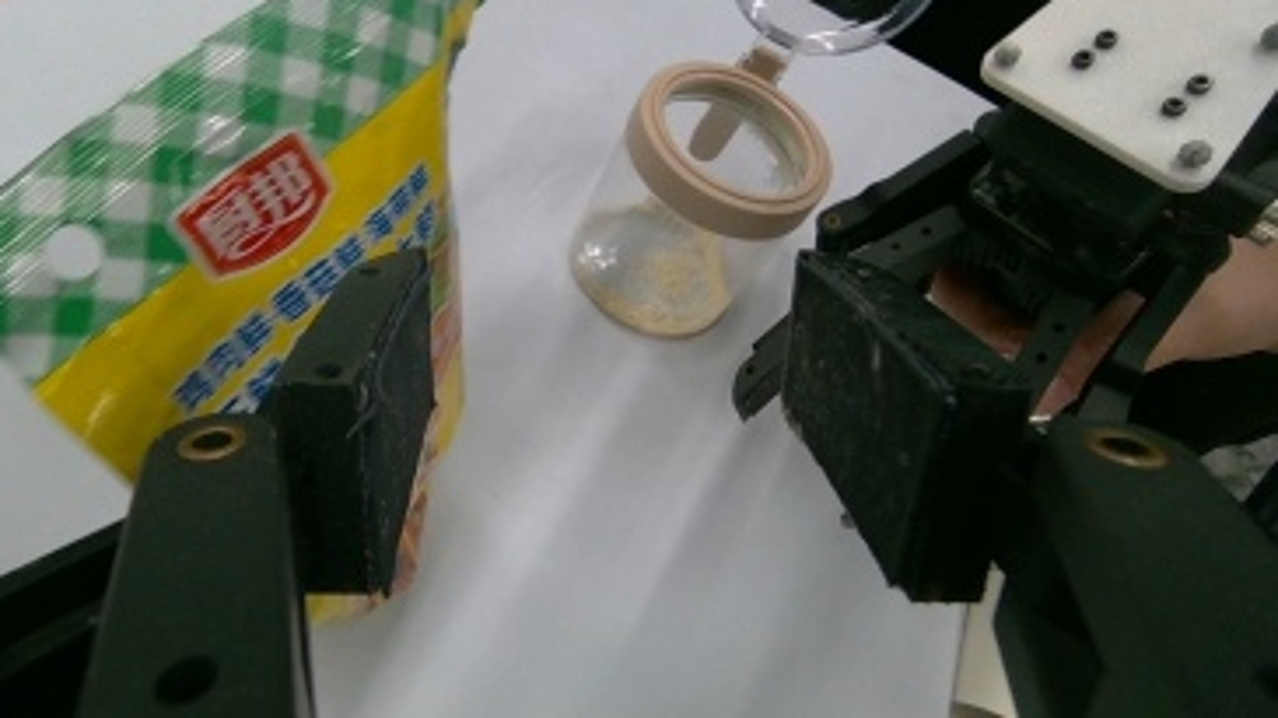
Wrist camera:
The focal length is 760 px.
- Does the pouch appear somewhere other than right of the photo's centre?
[A] no [B] yes
- [B] yes
- A cursor meant for the pouch was placed on the jar by mistake. Which direction, as seen in this photo, corrects it: right or left?
[A] right [B] left
- [B] left
